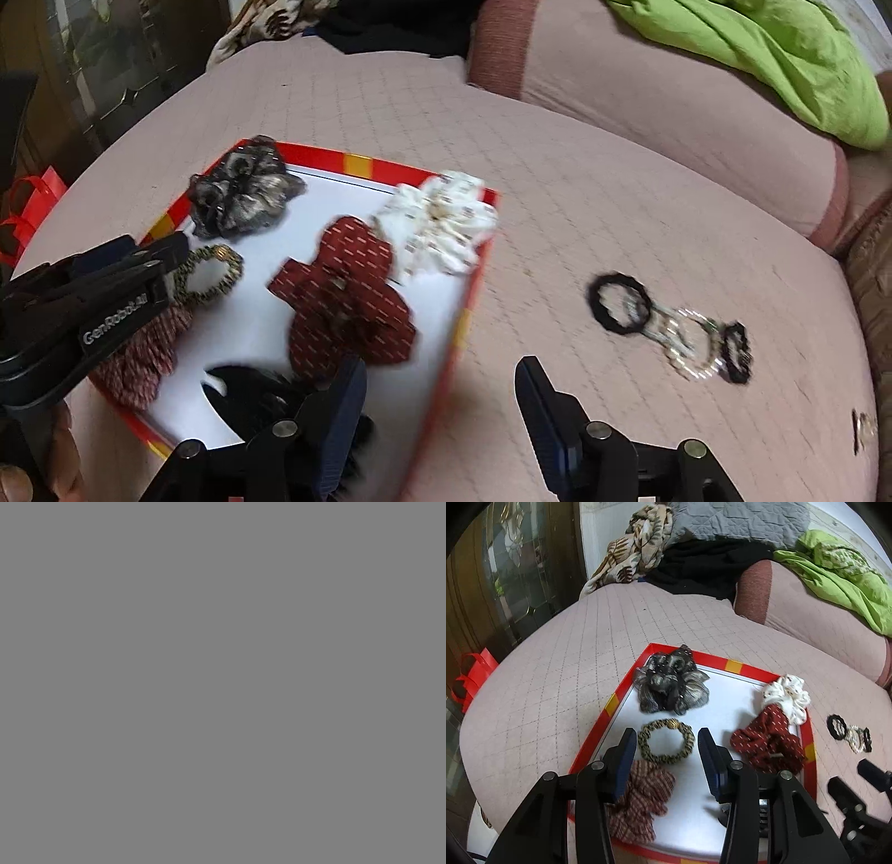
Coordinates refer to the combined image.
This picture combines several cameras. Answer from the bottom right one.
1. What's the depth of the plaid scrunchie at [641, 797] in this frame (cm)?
12.3 centimeters
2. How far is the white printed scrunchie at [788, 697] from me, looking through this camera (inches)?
7.0 inches
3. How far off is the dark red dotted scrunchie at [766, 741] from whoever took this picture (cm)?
15.4 centimeters
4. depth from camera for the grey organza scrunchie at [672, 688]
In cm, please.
18.6 centimeters
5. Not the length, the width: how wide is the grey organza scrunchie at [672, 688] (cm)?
9.2 centimeters
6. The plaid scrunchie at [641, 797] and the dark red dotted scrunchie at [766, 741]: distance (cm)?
13.6 centimeters
